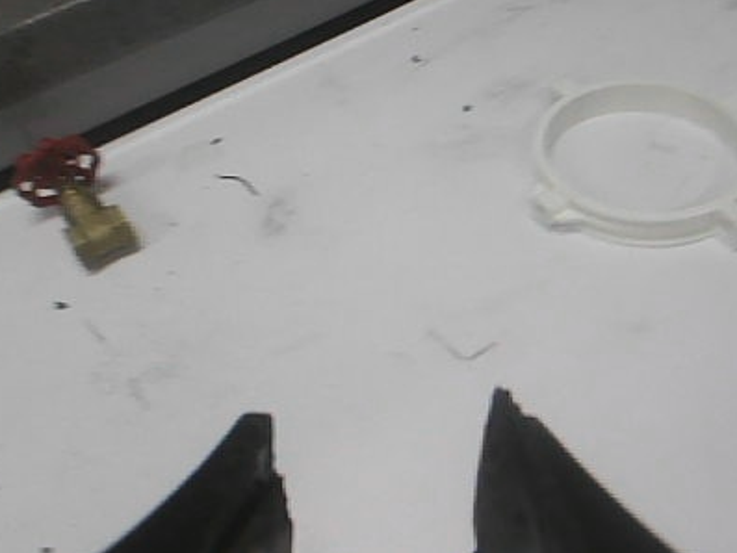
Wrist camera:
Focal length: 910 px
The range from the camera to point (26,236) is fifty-four centimetres.
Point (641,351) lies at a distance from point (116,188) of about thirty-two centimetres.
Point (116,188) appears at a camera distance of fifty-six centimetres.
